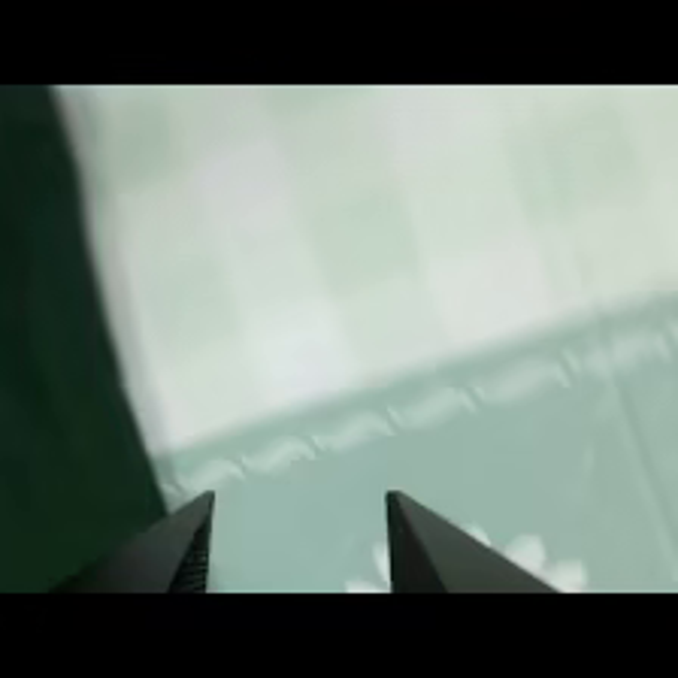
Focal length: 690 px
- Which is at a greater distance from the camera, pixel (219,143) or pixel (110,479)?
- pixel (110,479)
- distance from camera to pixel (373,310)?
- around 0.29 meters
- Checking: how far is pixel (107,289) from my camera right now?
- around 0.33 meters
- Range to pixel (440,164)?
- around 0.27 meters
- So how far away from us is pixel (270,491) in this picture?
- around 0.33 meters
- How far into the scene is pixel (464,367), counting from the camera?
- around 0.29 meters
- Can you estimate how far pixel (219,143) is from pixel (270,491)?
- around 0.16 meters
